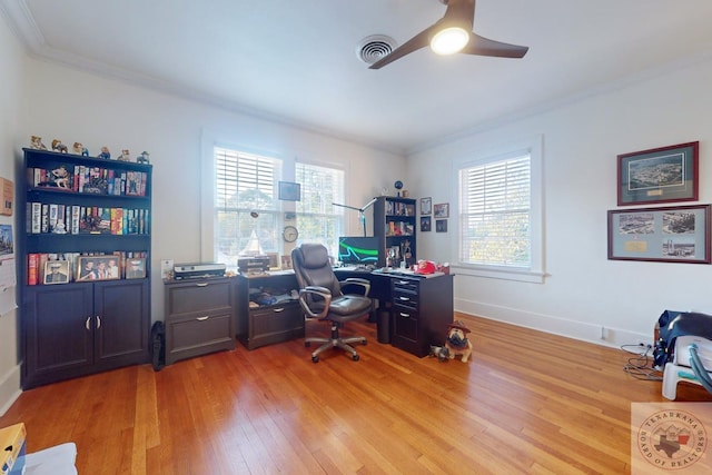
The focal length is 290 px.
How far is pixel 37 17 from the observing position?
1993mm

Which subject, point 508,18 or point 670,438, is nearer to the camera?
point 670,438

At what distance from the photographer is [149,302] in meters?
2.52

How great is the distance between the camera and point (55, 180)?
2221 millimetres

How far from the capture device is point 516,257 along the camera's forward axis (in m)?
3.65

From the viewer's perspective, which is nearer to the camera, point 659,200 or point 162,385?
point 162,385

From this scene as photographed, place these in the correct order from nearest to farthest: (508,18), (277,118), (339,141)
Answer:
(508,18) → (277,118) → (339,141)

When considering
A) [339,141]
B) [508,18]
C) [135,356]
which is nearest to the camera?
[508,18]

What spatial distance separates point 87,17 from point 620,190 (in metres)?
4.70

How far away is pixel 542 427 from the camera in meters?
1.70

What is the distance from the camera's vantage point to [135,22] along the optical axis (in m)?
2.04

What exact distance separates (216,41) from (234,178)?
1.42 m

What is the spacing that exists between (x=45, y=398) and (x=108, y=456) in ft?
3.31

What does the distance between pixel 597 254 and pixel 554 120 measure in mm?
1556

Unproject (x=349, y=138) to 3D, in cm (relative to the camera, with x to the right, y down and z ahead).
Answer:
(-9, -148, 426)

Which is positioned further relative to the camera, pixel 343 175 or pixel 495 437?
pixel 343 175

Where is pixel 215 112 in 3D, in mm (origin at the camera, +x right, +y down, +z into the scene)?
(-1560, -1381, 3170)

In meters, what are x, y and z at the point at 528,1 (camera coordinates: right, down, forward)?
(1.12, -1.52, 1.84)

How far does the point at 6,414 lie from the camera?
1819 mm

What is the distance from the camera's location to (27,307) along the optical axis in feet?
6.82

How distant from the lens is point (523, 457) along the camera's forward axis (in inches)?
58.3

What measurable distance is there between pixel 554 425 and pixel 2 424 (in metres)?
3.32

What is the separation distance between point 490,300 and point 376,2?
356cm
